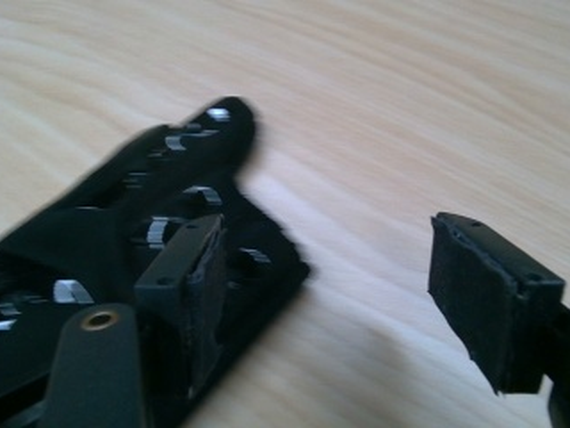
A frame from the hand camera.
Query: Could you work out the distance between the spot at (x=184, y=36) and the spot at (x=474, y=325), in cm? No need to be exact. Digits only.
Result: 21
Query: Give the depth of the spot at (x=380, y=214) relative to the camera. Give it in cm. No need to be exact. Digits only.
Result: 15
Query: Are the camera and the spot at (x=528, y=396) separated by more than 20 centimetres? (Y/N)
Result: N
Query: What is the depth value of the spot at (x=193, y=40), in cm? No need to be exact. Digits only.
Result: 22
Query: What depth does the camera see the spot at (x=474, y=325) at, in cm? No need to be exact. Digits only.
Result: 8
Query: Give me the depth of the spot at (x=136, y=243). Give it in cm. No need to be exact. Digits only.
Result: 12
